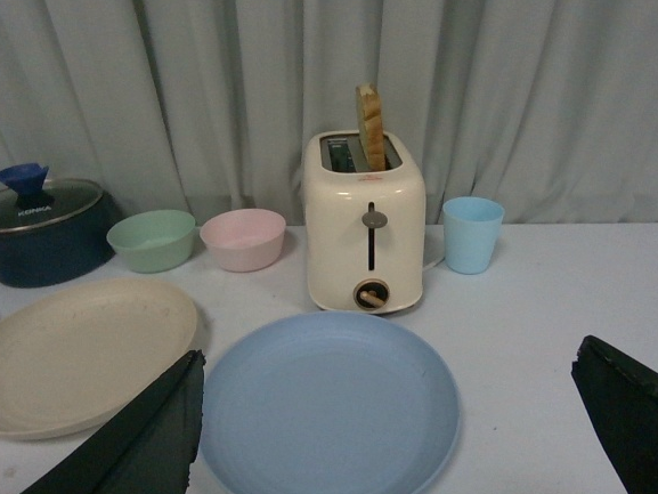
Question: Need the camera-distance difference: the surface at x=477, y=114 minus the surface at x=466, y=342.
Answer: 119 mm more distance.

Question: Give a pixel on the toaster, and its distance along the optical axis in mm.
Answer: x=363, y=247, 472 mm

